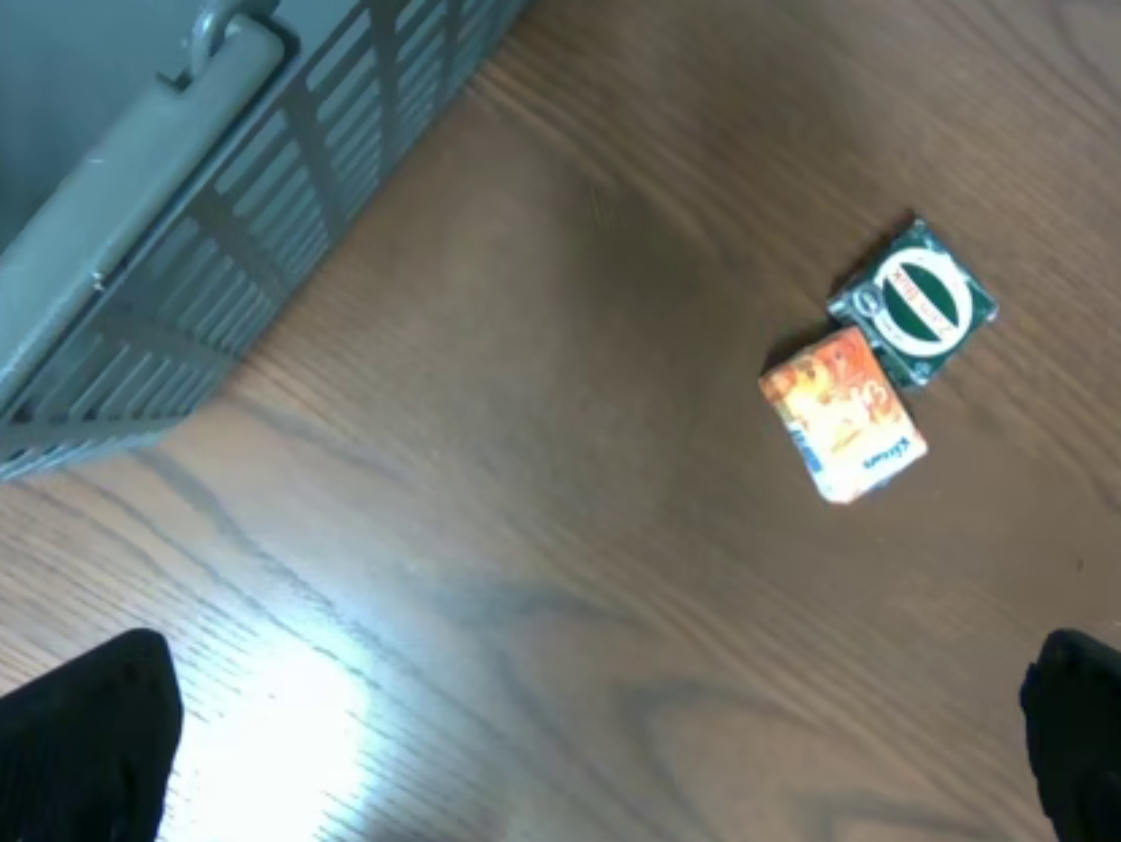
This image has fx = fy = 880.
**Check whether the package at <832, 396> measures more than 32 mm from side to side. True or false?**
true

